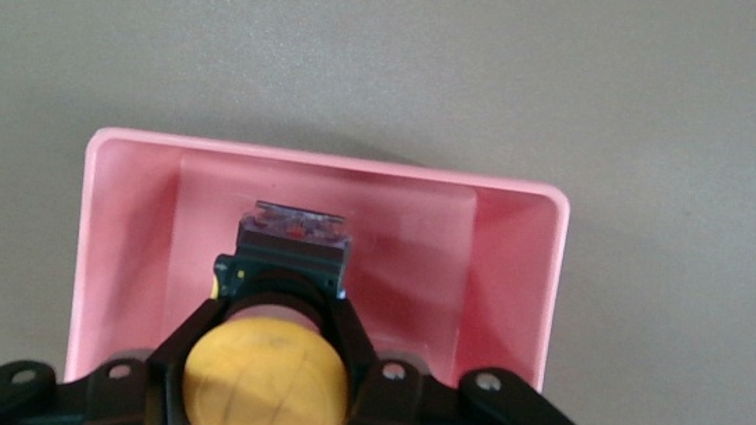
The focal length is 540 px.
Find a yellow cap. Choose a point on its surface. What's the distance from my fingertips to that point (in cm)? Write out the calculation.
Where the fingertips would meet: pixel (280, 329), depth ≈ 16.4 cm
Yellow cap: pixel (264, 381), depth ≈ 11.9 cm
Forward = object depth − fingertip depth = 11.9 − 16.4 = -4.5 cm
Right of the fingertips ≈ -0.1 cm
Down from the fingertips ≈ -0.5 cm
Straight-line distance = √(forward² + right² + down²) = √((-4.5)² + (-0.1)² + (-0.5)²) = 4.5 cm
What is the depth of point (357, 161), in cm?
16.4
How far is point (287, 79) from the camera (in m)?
0.230
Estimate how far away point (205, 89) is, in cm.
23.1
